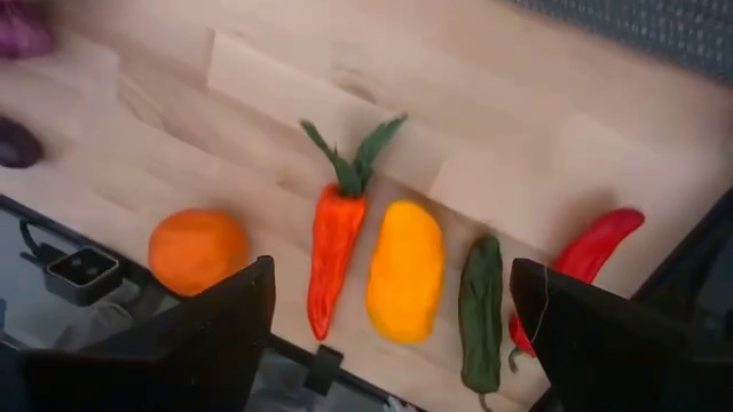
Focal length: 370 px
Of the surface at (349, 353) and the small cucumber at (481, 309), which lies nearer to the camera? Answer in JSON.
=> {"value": "small cucumber at (481, 309)"}
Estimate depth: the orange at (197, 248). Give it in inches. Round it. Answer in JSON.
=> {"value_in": 11}
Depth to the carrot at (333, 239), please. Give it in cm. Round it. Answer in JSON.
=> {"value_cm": 27}
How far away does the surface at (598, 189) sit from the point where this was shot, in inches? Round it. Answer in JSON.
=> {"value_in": 10}
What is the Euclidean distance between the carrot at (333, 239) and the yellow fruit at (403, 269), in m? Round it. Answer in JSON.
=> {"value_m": 0.06}
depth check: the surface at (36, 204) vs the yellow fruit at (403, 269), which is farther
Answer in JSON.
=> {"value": "surface at (36, 204)"}
